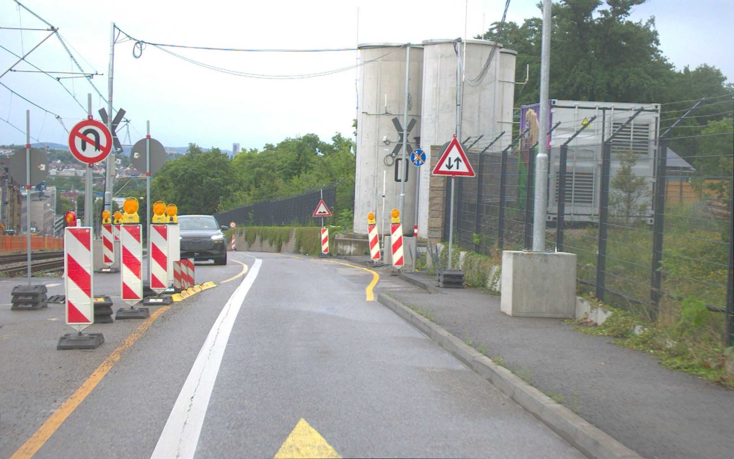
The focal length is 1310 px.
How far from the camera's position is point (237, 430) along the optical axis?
9004mm

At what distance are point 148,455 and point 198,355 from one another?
5.51 m

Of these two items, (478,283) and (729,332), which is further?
(478,283)

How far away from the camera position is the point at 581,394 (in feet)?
33.7

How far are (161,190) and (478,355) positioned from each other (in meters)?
10.1

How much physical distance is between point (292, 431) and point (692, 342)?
18.1ft

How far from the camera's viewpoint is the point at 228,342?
15.2 m

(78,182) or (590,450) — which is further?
(78,182)

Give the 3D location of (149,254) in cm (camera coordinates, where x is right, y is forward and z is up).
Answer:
(-297, 1805, -40)

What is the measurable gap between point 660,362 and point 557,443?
4.33 meters

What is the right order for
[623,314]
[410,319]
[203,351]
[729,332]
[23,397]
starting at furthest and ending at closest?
1. [410,319]
2. [623,314]
3. [203,351]
4. [729,332]
5. [23,397]

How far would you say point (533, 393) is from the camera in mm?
10238

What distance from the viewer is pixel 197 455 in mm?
8131

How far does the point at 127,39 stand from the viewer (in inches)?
1415

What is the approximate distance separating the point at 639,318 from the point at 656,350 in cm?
235

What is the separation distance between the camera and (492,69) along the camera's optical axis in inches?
2080

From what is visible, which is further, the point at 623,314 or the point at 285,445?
the point at 623,314

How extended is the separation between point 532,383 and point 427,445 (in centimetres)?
198

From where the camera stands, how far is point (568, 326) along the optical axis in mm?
16938

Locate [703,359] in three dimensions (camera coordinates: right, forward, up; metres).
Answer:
(3.09, 11.96, -1.22)

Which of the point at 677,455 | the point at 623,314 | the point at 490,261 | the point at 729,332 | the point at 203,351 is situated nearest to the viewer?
the point at 677,455

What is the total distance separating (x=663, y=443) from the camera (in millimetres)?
8097

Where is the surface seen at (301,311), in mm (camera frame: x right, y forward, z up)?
(-977, 20261, -1327)
